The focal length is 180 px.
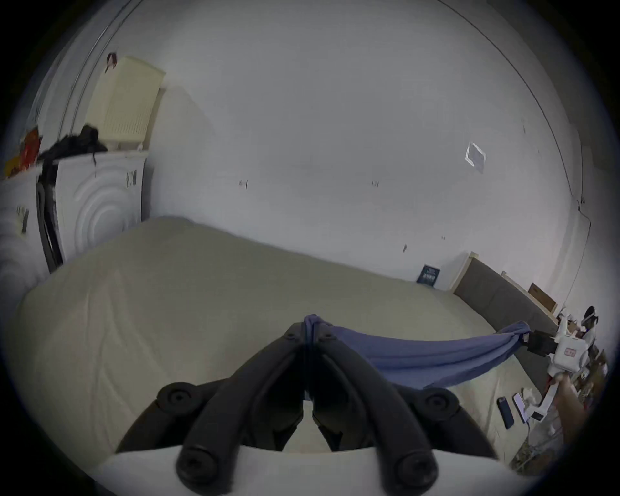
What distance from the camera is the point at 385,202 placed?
911mm

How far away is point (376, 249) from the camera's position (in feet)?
3.307

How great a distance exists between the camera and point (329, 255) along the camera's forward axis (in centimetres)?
101.0

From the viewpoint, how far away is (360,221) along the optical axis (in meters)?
0.944

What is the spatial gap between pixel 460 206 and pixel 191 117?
5.605 ft

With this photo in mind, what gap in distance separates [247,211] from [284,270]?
1.321ft

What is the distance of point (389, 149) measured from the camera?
2.639 feet

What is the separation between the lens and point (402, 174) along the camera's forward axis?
85.3cm

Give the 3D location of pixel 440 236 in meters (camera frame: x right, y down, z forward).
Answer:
(0.844, -0.078, 0.997)

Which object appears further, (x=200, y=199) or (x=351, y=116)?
(x=200, y=199)

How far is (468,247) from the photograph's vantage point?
3.404ft

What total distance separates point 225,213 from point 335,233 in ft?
1.967

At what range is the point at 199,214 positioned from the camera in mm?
894

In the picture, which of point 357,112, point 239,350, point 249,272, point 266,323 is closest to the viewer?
point 239,350

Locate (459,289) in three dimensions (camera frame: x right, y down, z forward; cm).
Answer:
(108.0, 29.1, 101.8)

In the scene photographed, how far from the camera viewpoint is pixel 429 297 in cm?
88.5

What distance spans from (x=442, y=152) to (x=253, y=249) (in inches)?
46.52

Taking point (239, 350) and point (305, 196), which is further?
point (305, 196)

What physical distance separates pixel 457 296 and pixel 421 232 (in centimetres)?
58.9

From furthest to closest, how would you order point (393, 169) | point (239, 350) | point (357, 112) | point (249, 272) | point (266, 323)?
1. point (393, 169)
2. point (357, 112)
3. point (249, 272)
4. point (266, 323)
5. point (239, 350)

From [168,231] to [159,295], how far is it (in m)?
0.440

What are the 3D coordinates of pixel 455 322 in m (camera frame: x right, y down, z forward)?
(0.727, 0.370, 0.680)
